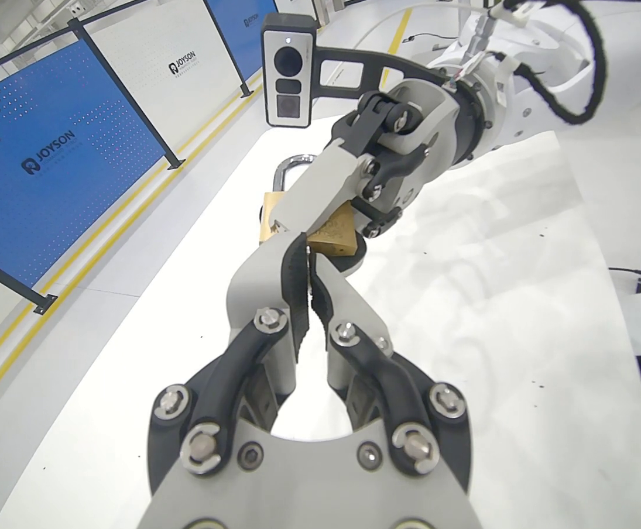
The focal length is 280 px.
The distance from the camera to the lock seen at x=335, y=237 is 13 cm.
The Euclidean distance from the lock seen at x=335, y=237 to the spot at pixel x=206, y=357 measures 28 cm.
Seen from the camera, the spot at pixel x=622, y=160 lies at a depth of 109 cm.
